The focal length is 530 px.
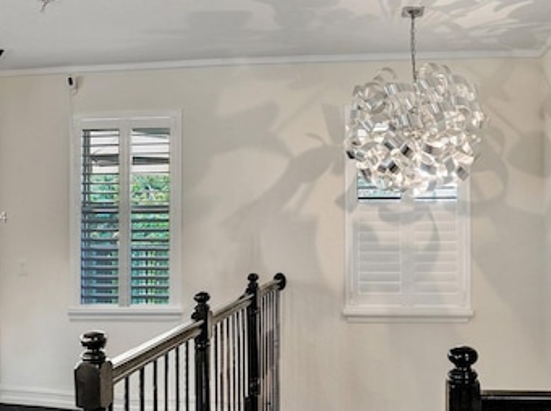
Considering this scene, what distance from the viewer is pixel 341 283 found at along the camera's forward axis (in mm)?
4047

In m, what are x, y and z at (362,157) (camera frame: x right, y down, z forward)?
(0.46, -0.25, 2.75)

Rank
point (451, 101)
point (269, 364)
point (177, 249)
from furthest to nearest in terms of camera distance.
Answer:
point (177, 249) > point (269, 364) > point (451, 101)

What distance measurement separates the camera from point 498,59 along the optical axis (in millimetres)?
3908

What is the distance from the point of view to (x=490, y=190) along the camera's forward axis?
3.88 meters

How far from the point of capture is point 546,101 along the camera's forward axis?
3728 mm

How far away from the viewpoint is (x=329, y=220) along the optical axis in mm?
4078

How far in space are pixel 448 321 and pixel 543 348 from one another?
72cm

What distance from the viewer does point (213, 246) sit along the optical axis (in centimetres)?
426

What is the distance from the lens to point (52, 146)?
454cm

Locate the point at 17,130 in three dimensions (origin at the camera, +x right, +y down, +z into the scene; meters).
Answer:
(-2.11, -0.62, 4.58)

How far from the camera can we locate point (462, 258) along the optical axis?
3.91 m

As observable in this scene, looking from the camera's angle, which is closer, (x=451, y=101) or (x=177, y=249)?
(x=451, y=101)

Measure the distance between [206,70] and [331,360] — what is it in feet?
8.16

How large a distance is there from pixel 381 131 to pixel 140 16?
1.80 metres

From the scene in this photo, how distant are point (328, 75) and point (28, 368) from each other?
3386mm

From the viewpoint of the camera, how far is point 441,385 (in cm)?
388

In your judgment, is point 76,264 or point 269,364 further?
point 76,264

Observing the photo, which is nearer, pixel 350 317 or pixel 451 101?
pixel 451 101

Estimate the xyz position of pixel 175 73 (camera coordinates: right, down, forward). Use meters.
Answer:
(-0.79, -1.06, 4.37)

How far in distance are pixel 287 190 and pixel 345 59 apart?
43.6 inches

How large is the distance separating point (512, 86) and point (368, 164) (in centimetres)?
186

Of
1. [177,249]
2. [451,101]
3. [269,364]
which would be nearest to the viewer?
[451,101]
